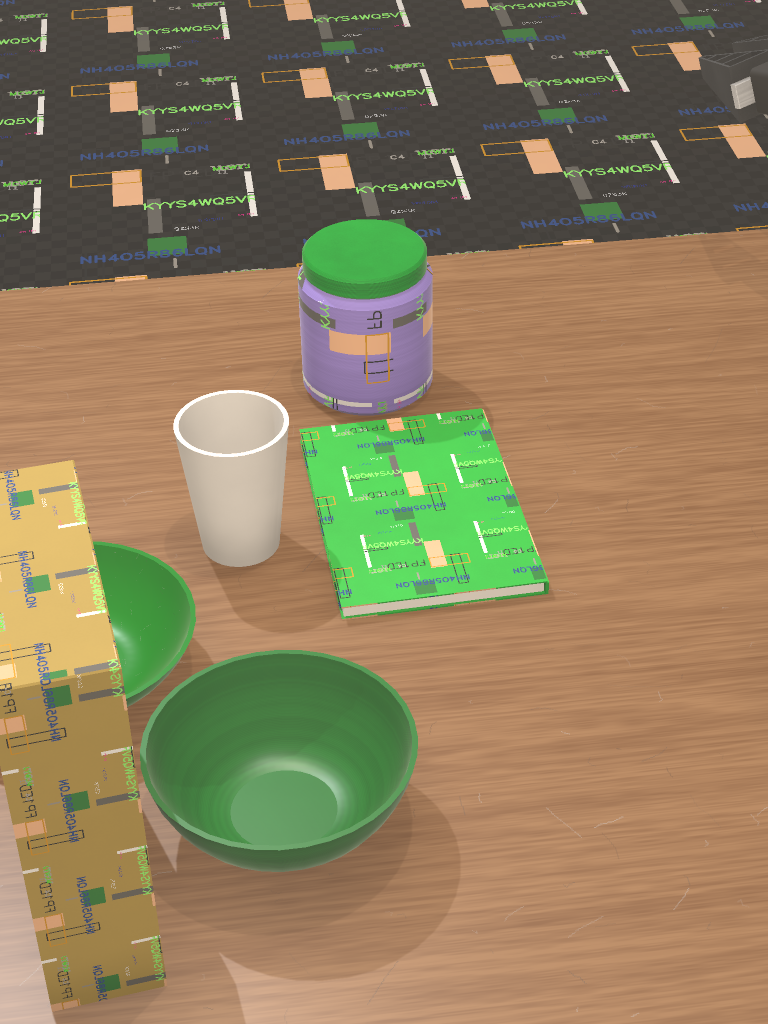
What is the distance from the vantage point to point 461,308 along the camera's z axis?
1.331 meters

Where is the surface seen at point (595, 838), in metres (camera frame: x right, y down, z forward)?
(0.108, 0.167, 0.928)

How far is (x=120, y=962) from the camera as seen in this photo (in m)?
0.841

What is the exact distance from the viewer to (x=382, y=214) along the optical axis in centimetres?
274.5

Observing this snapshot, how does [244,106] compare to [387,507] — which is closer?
[387,507]

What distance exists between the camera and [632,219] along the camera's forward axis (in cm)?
272.1

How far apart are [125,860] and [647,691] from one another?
34.0 centimetres

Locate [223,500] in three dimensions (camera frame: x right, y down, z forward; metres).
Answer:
(-0.094, -0.007, 1.064)

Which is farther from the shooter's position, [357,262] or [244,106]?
[244,106]

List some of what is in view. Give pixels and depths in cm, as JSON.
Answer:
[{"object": "bowl", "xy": [279, 758], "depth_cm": 96.9}, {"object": "cup", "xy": [236, 481], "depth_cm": 105.3}]

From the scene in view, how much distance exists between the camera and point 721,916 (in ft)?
2.913

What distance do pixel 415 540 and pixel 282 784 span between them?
8.18 inches

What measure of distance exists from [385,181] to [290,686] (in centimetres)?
195.4

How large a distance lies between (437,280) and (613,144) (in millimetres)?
1638

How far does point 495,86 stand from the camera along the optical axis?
308.7 centimetres

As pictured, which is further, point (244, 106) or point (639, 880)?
point (244, 106)

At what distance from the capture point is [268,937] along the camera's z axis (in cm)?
88.2

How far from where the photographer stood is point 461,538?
110.5 cm
